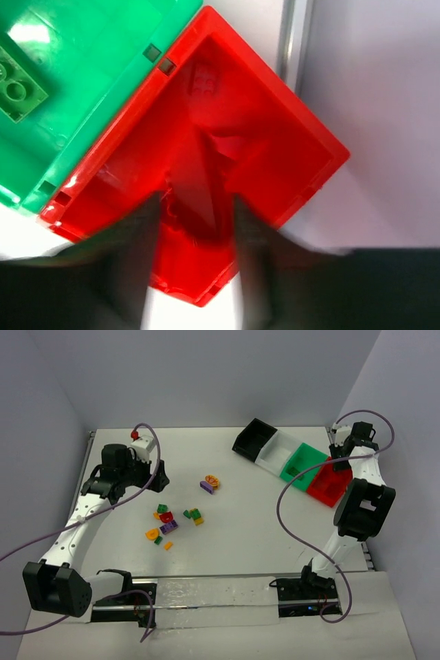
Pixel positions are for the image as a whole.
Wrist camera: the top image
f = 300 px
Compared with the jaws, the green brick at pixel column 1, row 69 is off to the left.
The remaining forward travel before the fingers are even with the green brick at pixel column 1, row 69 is 90 millimetres.
